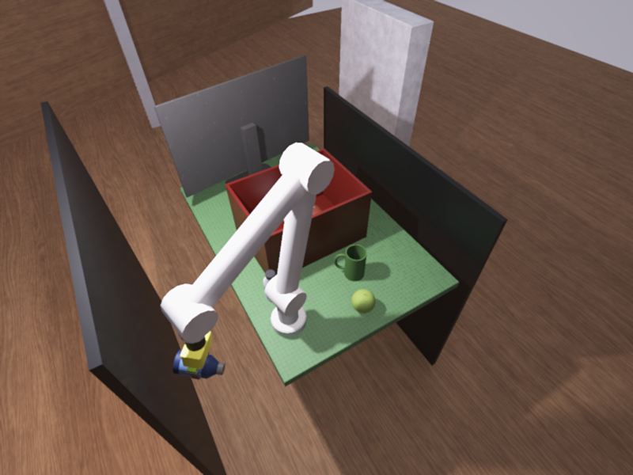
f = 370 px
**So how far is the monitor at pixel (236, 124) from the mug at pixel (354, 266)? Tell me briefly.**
About 0.69 metres, straight-line.

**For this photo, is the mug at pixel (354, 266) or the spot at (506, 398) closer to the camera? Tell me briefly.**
It looks like the mug at pixel (354, 266) is nearer.

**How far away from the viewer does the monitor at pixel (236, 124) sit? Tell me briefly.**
The monitor at pixel (236, 124) sits about 1.40 metres away.

